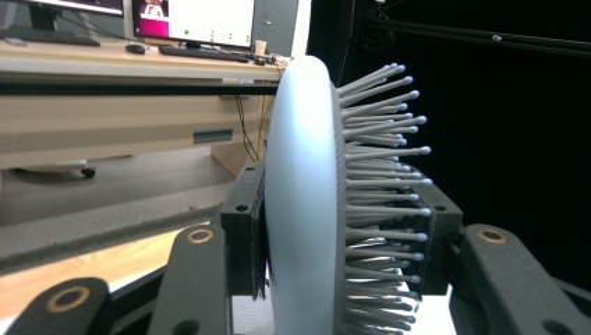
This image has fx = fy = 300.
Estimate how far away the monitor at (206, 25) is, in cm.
154.3
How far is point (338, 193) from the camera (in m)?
0.076
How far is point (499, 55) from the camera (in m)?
1.006
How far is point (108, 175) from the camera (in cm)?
174.1
